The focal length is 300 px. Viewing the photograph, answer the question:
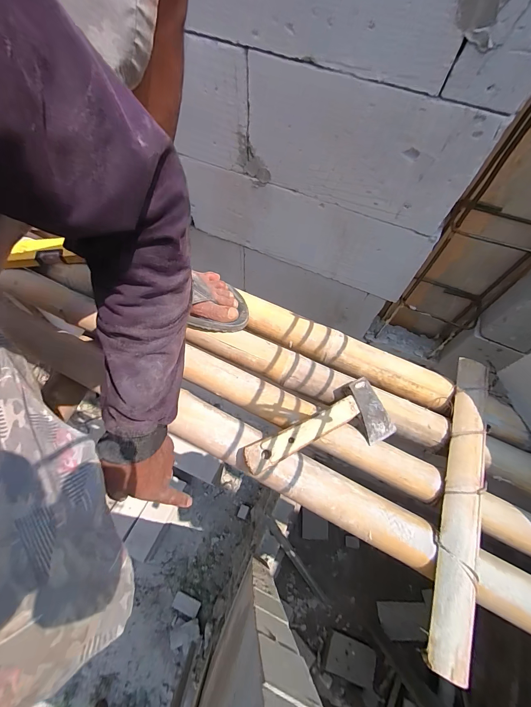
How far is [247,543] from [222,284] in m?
2.500

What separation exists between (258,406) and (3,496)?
1.077 feet

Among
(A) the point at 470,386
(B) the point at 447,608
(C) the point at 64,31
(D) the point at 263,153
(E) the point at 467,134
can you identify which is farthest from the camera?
(D) the point at 263,153

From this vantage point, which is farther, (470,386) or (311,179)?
(311,179)

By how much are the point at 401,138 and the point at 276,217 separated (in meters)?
0.295

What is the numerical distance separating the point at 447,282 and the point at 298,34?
60.6 cm

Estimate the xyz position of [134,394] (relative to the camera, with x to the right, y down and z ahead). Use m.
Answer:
(-0.126, 0.039, 0.293)

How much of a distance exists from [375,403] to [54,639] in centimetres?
43.3

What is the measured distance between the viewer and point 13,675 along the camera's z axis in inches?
6.85

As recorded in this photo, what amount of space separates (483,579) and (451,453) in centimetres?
15.6

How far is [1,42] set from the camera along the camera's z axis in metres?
0.111

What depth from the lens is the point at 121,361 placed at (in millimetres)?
279

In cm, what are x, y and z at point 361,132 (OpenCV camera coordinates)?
(15.7, -36.4, 49.9)

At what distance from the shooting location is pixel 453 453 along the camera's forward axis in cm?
46.2

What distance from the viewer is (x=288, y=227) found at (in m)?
0.716

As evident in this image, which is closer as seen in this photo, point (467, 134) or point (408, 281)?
point (467, 134)

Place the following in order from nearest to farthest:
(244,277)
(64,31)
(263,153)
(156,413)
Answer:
(64,31) → (156,413) → (263,153) → (244,277)

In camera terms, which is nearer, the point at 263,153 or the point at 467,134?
the point at 467,134

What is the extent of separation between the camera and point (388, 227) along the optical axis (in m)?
0.609

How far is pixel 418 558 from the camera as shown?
0.402 metres

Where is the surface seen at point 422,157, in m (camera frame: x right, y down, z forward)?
(0.252, -0.315, 0.487)

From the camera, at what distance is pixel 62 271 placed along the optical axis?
0.586 metres

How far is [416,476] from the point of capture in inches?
17.73
